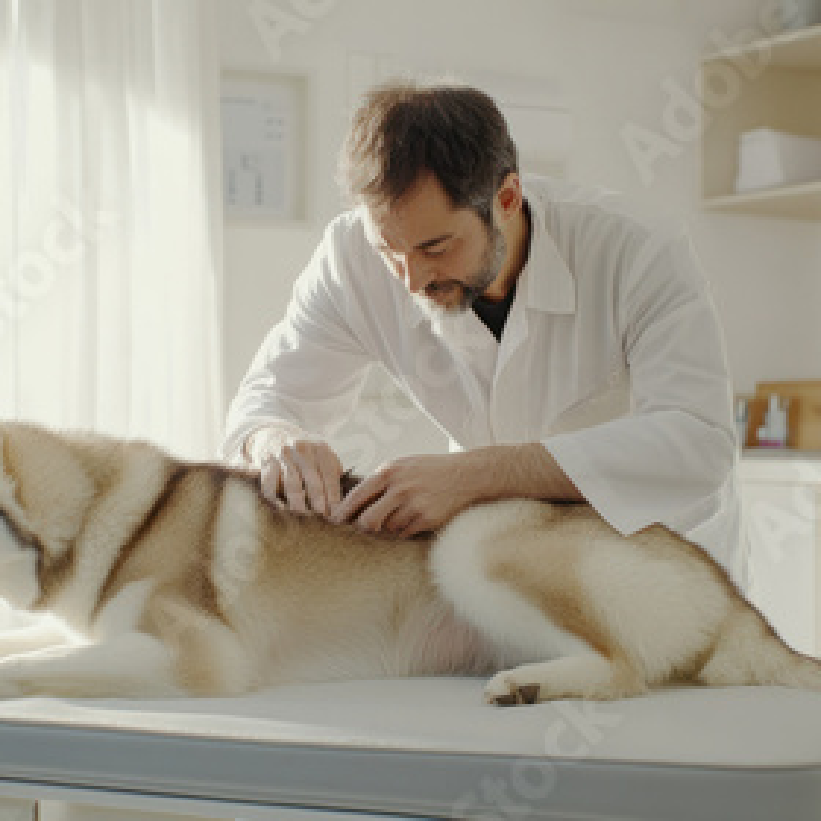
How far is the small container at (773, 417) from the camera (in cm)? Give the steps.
Edges: (773, 393), (773, 447)
Real span ≈ 15.5 cm
Span in pixels = 447 − 393 = 54 px
Focal length ≈ 1340 px
Depth = focal length × real span / span in pixels = 1340 × 15.5 / 54 = 384.6 cm
